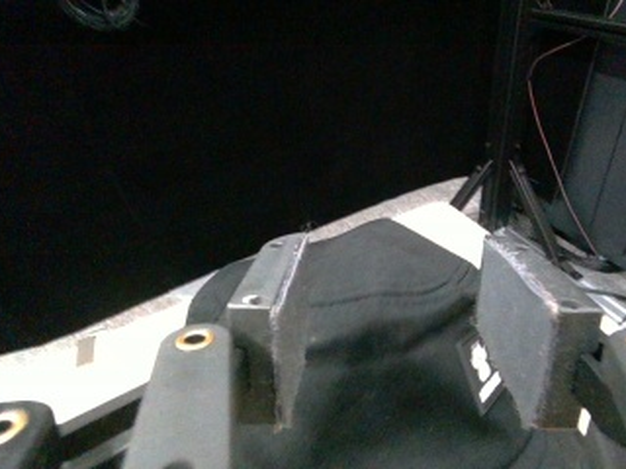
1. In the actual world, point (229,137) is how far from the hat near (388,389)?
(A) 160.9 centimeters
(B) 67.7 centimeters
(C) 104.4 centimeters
(C) 104.4 centimeters
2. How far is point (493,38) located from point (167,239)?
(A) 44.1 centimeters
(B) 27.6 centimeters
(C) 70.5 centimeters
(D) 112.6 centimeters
(D) 112.6 centimeters
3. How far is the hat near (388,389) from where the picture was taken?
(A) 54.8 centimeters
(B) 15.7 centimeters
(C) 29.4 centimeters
(B) 15.7 centimeters
